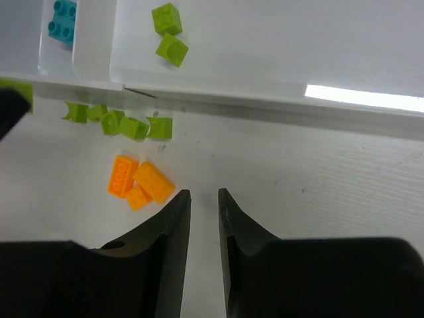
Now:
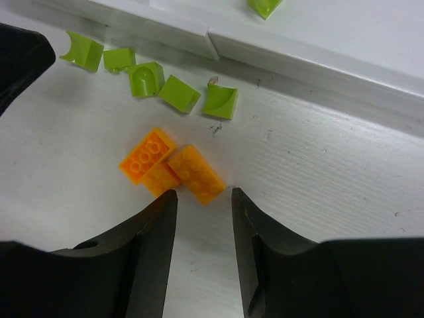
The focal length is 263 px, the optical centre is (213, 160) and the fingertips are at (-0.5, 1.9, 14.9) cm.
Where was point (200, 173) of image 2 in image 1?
[156, 181]
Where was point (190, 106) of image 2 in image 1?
[141, 135]
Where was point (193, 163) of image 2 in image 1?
[151, 176]
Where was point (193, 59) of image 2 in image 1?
[142, 103]
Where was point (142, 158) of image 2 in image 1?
[117, 177]
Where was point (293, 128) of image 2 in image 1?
[213, 137]
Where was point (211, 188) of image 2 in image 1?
[163, 190]
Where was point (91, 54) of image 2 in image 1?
[79, 113]
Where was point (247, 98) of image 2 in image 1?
[178, 122]
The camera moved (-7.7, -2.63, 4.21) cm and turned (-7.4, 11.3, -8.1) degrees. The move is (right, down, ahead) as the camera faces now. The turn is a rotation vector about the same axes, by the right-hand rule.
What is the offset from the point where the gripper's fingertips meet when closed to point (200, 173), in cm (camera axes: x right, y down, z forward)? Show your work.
Match in image 1: (156, 181)
Lens distortion: small
Without the rotation = (156, 181) rotated by (7.4, -11.3, 8.1) degrees = (98, 135)
Shift in x = 98 - 200 = -102 px
Pixels from centre = 98 - 213 = -115 px
Depth = (focal length * move right - pixels from centre * move ahead) / shift = (263 * (-7.7) - (-115) * 4.21) / (-102) = (-2025.1 - (-484.15)) / (-102) = -1540.95 / (-102) = 15.1 cm
Right of the camera = (x - centre x) * depth / focal length = (200 - 213) * 15.1 / 263 = -0.7 cm
Down from the camera = (y - centre y) * depth / focal length = (173 - 160) * 15.1 / 263 = 0.7 cm
From the fingertips = (right, down, depth) - fingertips = (-0.7, 0.7, 15.1) - (-0.5, 1.9, 14.9) = (-0.2, -1.2, 0.2) cm
If I closed now, would that point be between the fingertips? maybe
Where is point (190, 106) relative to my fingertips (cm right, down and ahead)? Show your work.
Match in image 1: (141, 135)
Lens distortion: small
Without the rotation = (141, 135) rotated by (7.4, -11.3, 8.1) degrees = (86, 82)
Shift in x = 86 - 190 = -104 px
Pixels from centre = 86 - 213 = -127 px
Depth = (focal length * move right - pixels from centre * move ahead) / shift = (263 * (-7.7) - (-127) * 4.21) / (-104) = (-2025.1 - (-534.67)) / (-104) = -1490.43 / (-104) = 14.3 cm
Right of the camera = (x - centre x) * depth / focal length = (190 - 213) * 14.3 / 263 = -1.3 cm
Down from the camera = (y - centre y) * depth / focal length = (106 - 160) * 14.3 / 263 = -2.9 cm
From the fingertips = (right, down, depth) - fingertips = (-1.3, -2.9, 14.3) - (-0.5, 1.9, 14.9) = (-0.8, -4.8, -0.6) cm
If I closed now, would that point be between the fingertips? no
